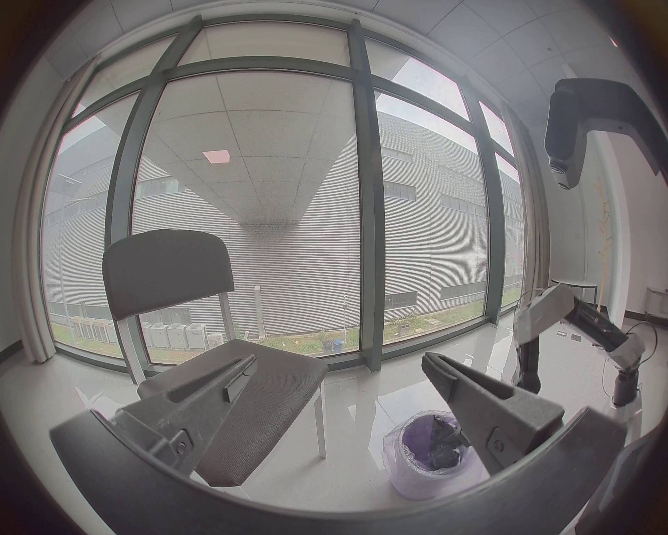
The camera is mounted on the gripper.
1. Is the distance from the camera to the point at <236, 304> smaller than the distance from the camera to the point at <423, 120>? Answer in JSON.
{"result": true}
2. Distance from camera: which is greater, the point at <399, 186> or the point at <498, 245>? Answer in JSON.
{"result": "point at <498, 245>"}
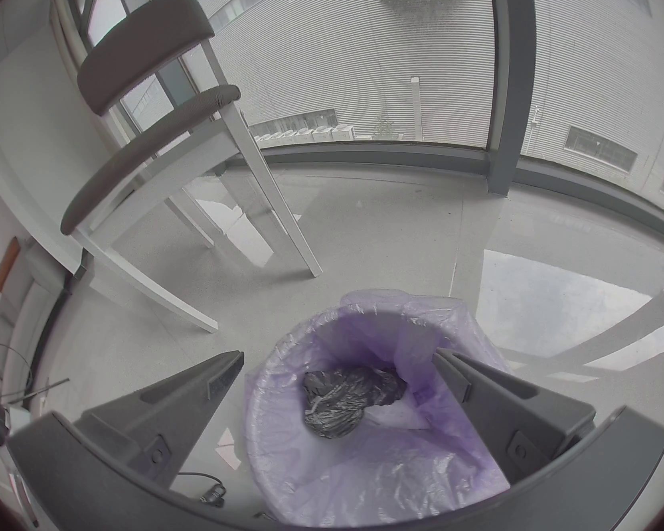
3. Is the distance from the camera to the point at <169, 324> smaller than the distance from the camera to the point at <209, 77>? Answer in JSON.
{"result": true}
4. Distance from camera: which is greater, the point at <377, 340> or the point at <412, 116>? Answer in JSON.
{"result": "point at <412, 116>"}
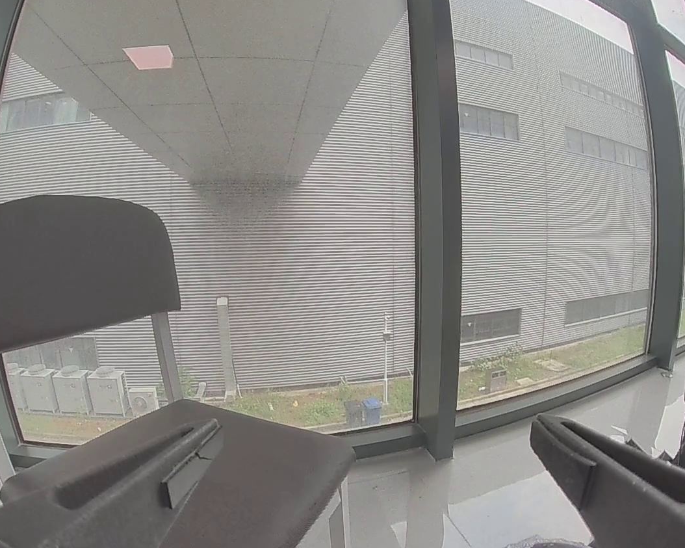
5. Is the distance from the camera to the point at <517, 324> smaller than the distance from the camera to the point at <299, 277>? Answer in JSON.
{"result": false}
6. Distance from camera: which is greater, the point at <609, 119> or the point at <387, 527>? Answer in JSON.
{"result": "point at <609, 119>"}
